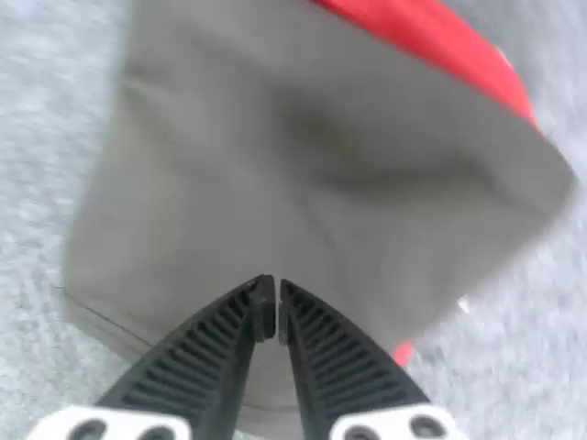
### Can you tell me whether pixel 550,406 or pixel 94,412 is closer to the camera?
pixel 94,412

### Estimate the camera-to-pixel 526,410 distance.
approx. 27.2 centimeters

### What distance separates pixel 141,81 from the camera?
approx. 19.4 centimeters

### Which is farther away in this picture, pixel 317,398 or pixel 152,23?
pixel 152,23

